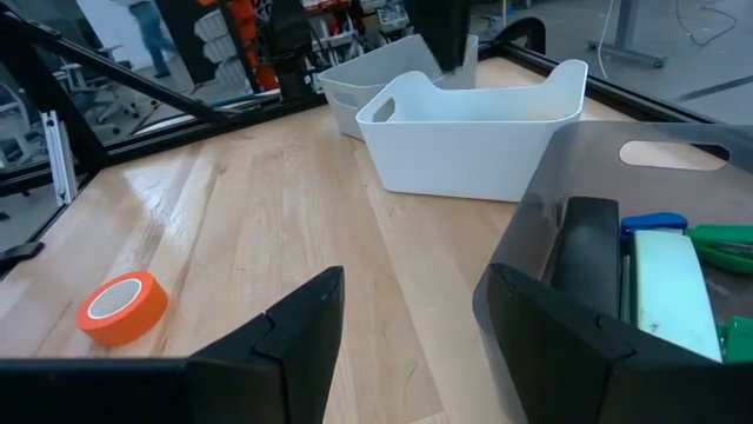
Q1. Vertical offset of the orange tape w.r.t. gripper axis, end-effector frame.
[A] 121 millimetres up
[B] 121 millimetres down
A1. [B]

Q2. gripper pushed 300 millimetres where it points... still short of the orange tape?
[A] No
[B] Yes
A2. [A]

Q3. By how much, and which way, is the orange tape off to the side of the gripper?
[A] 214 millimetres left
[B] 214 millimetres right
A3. [A]

